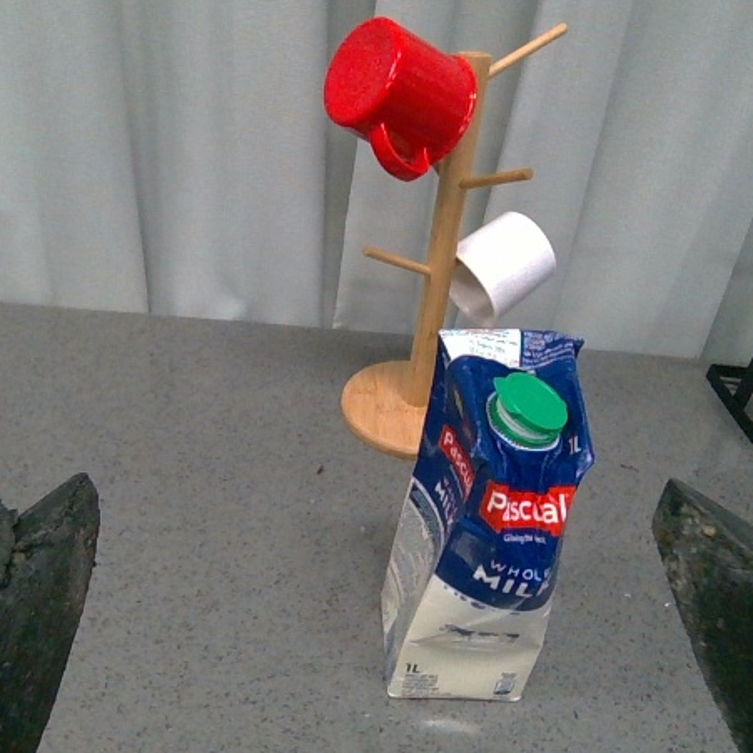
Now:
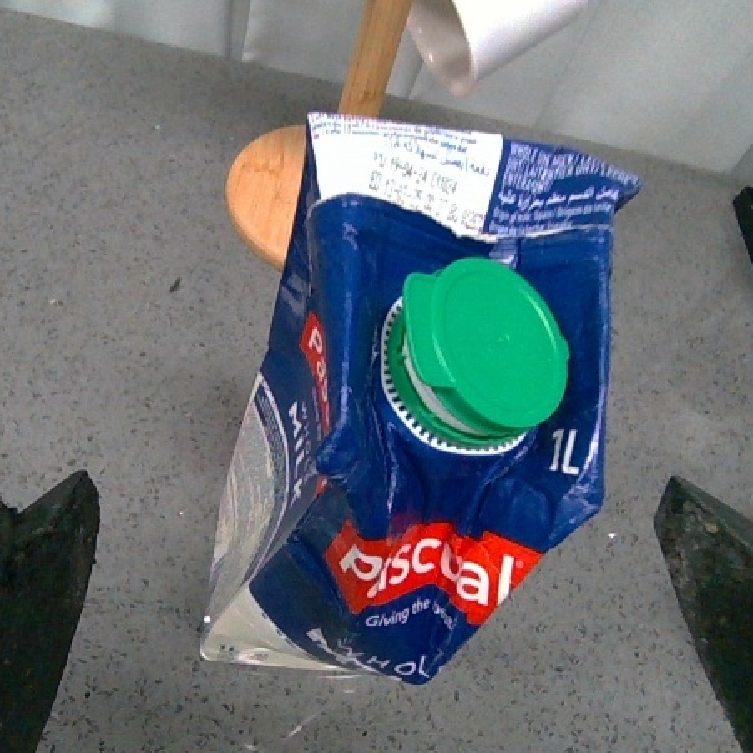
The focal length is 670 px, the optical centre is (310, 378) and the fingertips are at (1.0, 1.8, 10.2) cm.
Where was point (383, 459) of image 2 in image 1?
[498, 454]
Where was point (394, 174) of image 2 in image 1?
[479, 347]
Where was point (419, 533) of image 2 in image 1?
[521, 497]
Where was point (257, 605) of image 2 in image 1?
[441, 581]
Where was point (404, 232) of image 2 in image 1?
[487, 368]
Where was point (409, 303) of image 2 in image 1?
[497, 386]
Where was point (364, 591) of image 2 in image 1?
[501, 517]
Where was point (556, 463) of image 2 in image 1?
[572, 450]
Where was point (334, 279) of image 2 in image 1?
[465, 392]
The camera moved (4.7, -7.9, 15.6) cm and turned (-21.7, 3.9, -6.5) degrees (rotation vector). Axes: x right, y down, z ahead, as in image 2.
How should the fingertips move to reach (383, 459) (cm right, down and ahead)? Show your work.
Match in image 1: (498, 454)
Lens distortion: small
Corrected for the turn = (498, 454) rotated by (21.7, -3.9, 6.5) degrees = (458, 216)
Disparity in y = 216 - 459 = -243 px
Pixels from centre = 216 - 378 = -162 px
Depth = (focal length · move down - pixels from centre · move ahead) / disparity = (670 · (-7.9) - (-162) · 15.6) / (-243) = (-5293 - (-2527.2)) / (-243) = -2765.8 / (-243) = 11.4 cm
Right of the camera = (x - centre x) · depth / focal length = (383 - 310) · 11.4 / 670 = 1.2 cm
Down from the camera = (y - centre y) · depth / focal length = (459 - 378) · 11.4 / 670 = 1.4 cm
Offset = (right, down, depth) - fingertips = (1.2, 1.4, 11.4) - (1.0, 1.8, 10.2) = (0.2, -0.4, 1.2) cm
Between the fingers? maybe
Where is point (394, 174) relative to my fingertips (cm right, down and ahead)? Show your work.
Match in image 1: (479, 347)
Lens distortion: small
Corrected for the turn = (479, 347) rotated by (21.7, -3.9, 6.5) degrees = (461, 97)
Disparity in y = 97 - 174 = -77 px
Pixels from centre = 97 - 378 = -281 px
Depth = (focal length · move down - pixels from centre · move ahead) / disparity = (670 · (-7.9) - (-281) · 15.6) / (-77) = (-5293 - (-4383.6)) / (-77) = -909.4 / (-77) = 11.8 cm
Right of the camera = (x - centre x) · depth / focal length = (394 - 310) · 11.8 / 670 = 1.5 cm
Down from the camera = (y - centre y) · depth / focal length = (174 - 378) · 11.8 / 670 = -3.6 cm
Offset = (right, down, depth) - fingertips = (1.5, -3.6, 11.8) - (1.0, 1.8, 10.2) = (0.5, -5.4, 1.6) cm
Between the fingers? no
